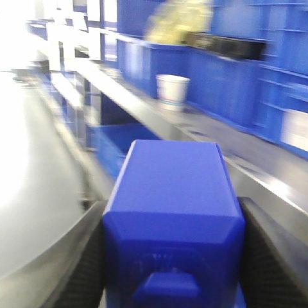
How far is point x=174, y=206 from where the picture was taken? Roughly is fine. Answer: ~10 centimeters
camera to the small blue plastic box located at x=172, y=193 distance pls
Roughly is fine. Answer: ~11 centimeters
Of point x=72, y=270 and point x=300, y=36, is the latter farther from the camera? (yes/no) Answer: yes
which is nearer, point x=4, y=189 or point x=193, y=202 Answer: point x=193, y=202
Compute the depth of point x=57, y=185 in camera coordinates. Roughly is fine. Answer: ~252 centimeters
Q: distance between point x=131, y=291 and point x=193, y=202? Roughly is fine. Answer: ~3 centimeters
The small blue plastic box located at x=172, y=193 from point x=72, y=270, distance? Roughly is fine. Answer: ~4 centimeters
Let me know whether point x=131, y=291 is farther from the camera than 20 centimeters. (yes/no) Answer: no
